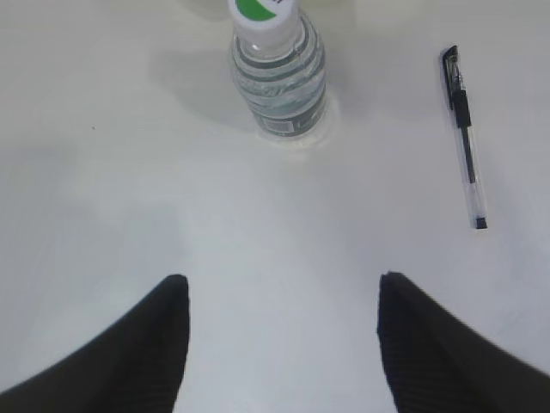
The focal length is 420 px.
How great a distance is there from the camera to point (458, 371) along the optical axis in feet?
0.238

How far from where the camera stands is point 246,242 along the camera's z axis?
13.87 inches

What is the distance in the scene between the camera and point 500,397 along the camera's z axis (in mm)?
64

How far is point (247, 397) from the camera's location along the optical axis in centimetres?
34.0

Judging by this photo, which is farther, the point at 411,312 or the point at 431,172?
the point at 431,172

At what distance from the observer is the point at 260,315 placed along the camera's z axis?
345 millimetres

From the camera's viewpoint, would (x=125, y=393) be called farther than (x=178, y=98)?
No

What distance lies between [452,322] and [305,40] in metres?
0.173

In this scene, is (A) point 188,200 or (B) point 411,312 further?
(A) point 188,200

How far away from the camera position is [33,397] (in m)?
0.065

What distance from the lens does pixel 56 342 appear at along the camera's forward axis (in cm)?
35.9

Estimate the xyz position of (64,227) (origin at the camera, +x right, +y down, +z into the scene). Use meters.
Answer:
(-0.183, 0.030, 0.369)

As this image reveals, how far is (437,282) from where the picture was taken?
0.335 m

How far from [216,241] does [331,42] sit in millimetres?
195

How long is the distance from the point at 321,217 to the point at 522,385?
0.282 metres

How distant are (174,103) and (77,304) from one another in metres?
0.189

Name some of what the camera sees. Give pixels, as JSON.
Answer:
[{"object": "upright water bottle", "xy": [277, 70]}]

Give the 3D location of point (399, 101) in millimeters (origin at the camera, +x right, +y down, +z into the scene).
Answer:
(102, -75, 353)
